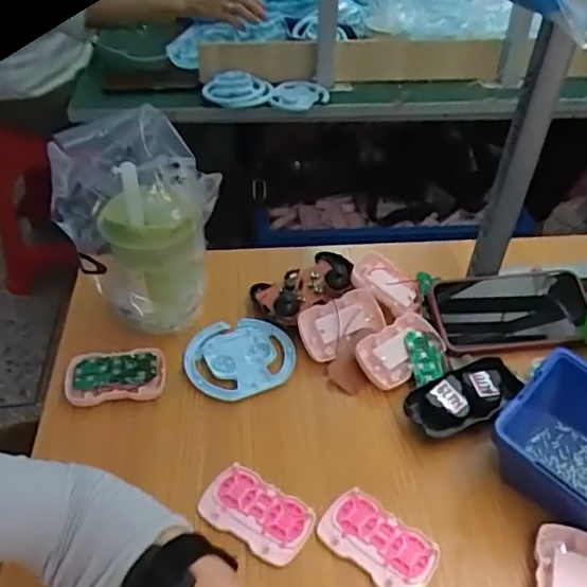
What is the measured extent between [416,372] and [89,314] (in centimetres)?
31.6

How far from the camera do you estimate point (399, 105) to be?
1.044 m

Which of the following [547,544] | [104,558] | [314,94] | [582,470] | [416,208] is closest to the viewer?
[104,558]

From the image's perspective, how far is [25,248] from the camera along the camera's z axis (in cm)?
181.9

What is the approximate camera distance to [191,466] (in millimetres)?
556

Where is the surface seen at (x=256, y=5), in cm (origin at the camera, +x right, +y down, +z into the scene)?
(-6.7, -52.5, 111.7)

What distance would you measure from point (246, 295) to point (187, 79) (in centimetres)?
52.6

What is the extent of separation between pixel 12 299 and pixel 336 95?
1.114 metres

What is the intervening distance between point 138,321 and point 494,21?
0.908 m

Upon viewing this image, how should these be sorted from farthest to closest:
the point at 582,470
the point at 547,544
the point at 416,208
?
the point at 416,208
the point at 582,470
the point at 547,544

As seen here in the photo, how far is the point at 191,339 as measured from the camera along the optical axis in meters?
0.606

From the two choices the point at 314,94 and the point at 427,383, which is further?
the point at 314,94

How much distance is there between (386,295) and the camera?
0.635 meters

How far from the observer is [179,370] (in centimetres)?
58.8

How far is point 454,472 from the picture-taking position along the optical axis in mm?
510

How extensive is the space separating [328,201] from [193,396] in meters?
0.857

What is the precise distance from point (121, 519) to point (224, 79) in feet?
2.555

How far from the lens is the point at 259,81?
99.3cm

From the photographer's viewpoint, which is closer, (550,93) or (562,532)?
(562,532)

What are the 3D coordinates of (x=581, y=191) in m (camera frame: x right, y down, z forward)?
(0.960, -0.341, 2.042)

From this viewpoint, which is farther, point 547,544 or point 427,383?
point 427,383

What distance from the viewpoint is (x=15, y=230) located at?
182.6 centimetres

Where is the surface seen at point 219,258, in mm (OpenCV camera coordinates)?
(-86, -42, 717)
